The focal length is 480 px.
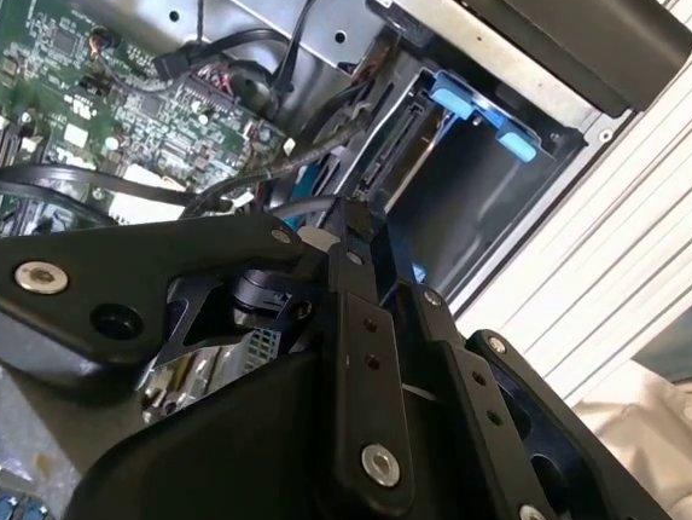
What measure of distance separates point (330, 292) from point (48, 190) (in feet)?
0.50

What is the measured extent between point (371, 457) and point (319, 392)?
1.8 cm

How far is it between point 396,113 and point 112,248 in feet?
0.45

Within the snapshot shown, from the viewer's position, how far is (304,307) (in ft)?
0.36

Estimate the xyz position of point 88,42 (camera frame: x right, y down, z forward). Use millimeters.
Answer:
(-157, -133, 288)

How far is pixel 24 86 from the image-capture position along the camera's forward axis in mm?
300

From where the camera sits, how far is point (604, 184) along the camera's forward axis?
1.200 feet

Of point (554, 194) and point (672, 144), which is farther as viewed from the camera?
point (672, 144)

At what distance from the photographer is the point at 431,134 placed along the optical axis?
0.19 m

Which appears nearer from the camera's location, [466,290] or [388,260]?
[388,260]

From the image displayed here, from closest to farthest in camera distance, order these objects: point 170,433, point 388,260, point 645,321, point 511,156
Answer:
1. point 170,433
2. point 388,260
3. point 511,156
4. point 645,321

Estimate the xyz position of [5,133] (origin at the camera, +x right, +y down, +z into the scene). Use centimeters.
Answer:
(-22.0, -8.2, 30.5)

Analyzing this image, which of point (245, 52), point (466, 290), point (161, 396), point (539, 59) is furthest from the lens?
point (161, 396)

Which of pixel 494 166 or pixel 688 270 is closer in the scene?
pixel 494 166

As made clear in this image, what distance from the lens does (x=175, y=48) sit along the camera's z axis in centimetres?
30.3

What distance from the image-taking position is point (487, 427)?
0.258 feet

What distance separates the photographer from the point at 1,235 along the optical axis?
0.33 meters

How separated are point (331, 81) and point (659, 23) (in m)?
0.20

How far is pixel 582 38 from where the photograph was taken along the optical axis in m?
0.16

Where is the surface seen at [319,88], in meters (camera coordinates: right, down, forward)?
(-0.018, -0.115, 0.318)

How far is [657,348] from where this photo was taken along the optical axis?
1.850 feet

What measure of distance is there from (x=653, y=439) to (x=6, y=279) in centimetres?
73.3
